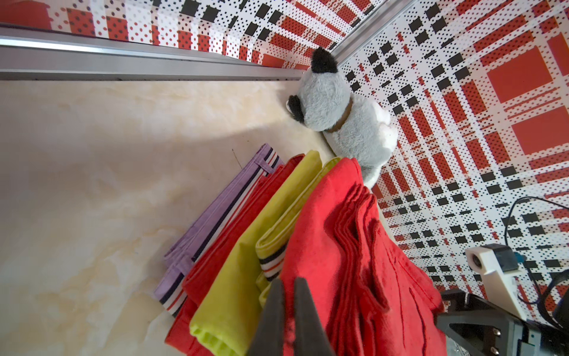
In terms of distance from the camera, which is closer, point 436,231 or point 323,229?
point 323,229

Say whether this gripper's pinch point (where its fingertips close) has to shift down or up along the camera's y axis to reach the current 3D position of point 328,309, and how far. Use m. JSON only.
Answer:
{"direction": "down", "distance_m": 0.034}

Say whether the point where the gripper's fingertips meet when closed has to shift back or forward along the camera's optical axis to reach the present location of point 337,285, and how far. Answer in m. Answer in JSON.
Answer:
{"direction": "forward", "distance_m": 0.054}

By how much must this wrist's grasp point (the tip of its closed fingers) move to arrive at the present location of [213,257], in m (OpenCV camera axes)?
(-0.062, 0.014, 0.073)

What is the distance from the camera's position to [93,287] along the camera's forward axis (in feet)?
0.480

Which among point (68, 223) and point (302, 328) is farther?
point (68, 223)

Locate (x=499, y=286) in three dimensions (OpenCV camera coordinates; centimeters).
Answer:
(29.6, 14.4, 27.5)

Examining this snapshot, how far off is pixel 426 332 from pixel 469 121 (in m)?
0.439

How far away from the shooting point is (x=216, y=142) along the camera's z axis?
261 millimetres

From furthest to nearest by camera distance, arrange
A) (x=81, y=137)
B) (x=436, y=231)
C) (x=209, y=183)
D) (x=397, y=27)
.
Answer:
(x=436, y=231) → (x=397, y=27) → (x=209, y=183) → (x=81, y=137)

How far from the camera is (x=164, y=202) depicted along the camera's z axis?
7.70 inches

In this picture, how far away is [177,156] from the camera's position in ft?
0.721

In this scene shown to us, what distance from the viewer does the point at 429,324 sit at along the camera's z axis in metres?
0.254

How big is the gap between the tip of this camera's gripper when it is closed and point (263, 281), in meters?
0.078

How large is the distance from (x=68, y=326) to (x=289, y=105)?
1.182 feet

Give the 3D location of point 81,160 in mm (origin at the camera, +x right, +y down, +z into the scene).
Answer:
(-171, -12, 166)

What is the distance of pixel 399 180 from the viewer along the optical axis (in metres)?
0.574

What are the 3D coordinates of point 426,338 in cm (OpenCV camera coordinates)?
(16.3, 17.7, 23.0)

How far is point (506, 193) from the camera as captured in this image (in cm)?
45.1

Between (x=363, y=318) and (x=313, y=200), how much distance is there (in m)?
0.094

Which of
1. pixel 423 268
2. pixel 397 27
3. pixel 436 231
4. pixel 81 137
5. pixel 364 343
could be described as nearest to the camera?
pixel 364 343

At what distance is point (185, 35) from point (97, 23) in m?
0.098

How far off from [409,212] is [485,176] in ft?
0.617

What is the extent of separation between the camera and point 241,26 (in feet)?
1.082

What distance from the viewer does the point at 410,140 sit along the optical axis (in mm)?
527

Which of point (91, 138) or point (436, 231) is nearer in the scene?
point (91, 138)

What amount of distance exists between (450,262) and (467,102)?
1.343 ft
